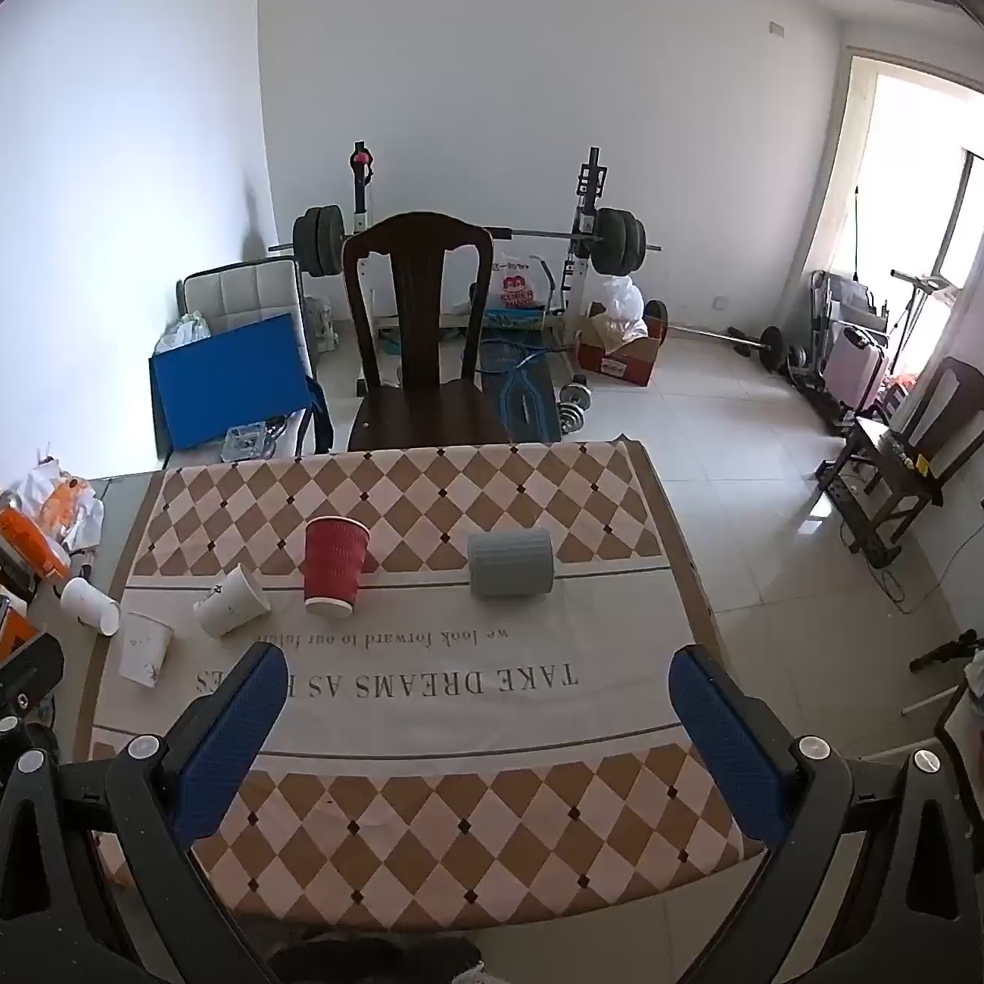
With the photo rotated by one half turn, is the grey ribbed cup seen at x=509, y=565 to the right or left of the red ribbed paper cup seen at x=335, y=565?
Left
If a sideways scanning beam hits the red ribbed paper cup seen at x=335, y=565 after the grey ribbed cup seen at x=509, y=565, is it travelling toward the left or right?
Left
